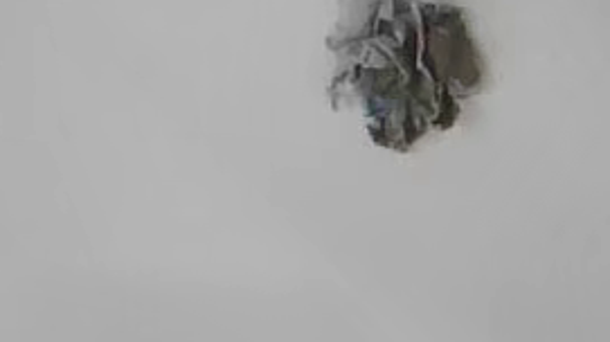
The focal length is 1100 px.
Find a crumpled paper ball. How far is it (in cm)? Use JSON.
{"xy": [401, 61], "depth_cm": 24.6}
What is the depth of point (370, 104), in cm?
26.4
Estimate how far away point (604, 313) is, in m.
0.279
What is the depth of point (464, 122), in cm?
27.1
